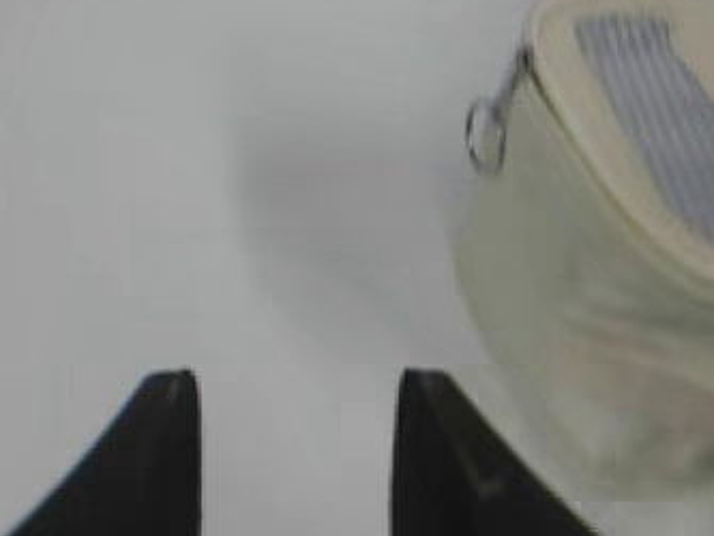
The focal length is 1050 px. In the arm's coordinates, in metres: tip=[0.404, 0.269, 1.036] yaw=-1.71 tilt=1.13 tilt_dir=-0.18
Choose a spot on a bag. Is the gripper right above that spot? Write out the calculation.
Bag: at (661, 301)
Going straight down, the gripper lands: below the picture
Error right in the picture: about 0.134 m
Error up in the picture: about 0.145 m
Picture right, in the arm's axes = (cos(yaw), sin(yaw)) = (cos(-1.71), sin(-1.71)) = (-0.139, -0.990)
Picture up, in the arm's axes = (-sin(yaw), cos(yaw)) = (0.990, -0.139)
Move = error right * picture right + error up * picture up = 0.134 * (-0.139, -0.990) + 0.145 * (0.990, -0.139) = (0.125, -0.153) m
Target = tip + move = (0.404, 0.269) + (0.125, -0.153) = (0.529, 0.116) m
Length of the move = sqrt(0.125^2 + (-0.153)^2) = 0.198 m
Lined up (within 0.02 m)? 0.198 >= 0.02, so no
